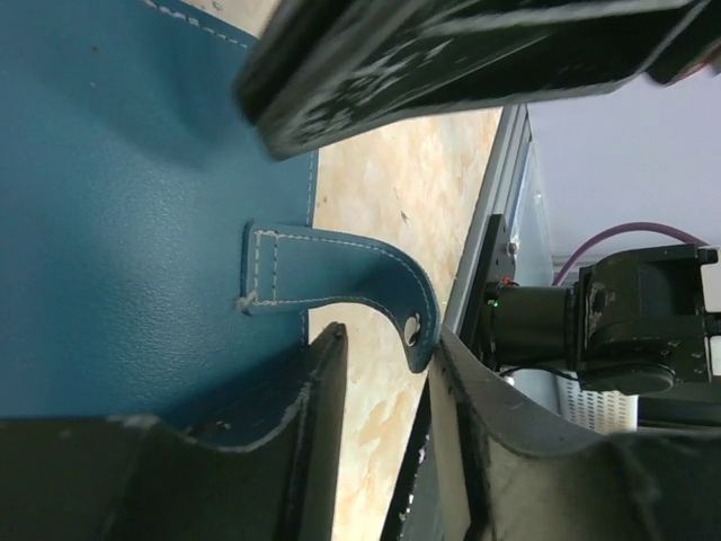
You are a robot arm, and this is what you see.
What is the depth value of point (416,300)?
a) 56.1 cm
b) 13.0 cm
c) 27.0 cm
b) 13.0 cm
What is the depth value of point (329,384)?
a) 31.0 cm
b) 17.8 cm
c) 10.2 cm
c) 10.2 cm
What is the depth value of point (487,321)?
a) 34.7 cm
b) 16.2 cm
a) 34.7 cm
What is the depth value of point (291,130)?
a) 5.8 cm
b) 3.9 cm
c) 8.7 cm
d) 12.8 cm
c) 8.7 cm
What is the depth value of point (421,108)?
a) 4.6 cm
b) 9.6 cm
c) 20.2 cm
d) 42.7 cm
b) 9.6 cm
What is the depth value of point (233,349)?
a) 10.8 cm
b) 5.0 cm
c) 49.5 cm
d) 23.1 cm
a) 10.8 cm
Point (471,516): less than 10 cm from camera?
a) No
b) Yes
b) Yes
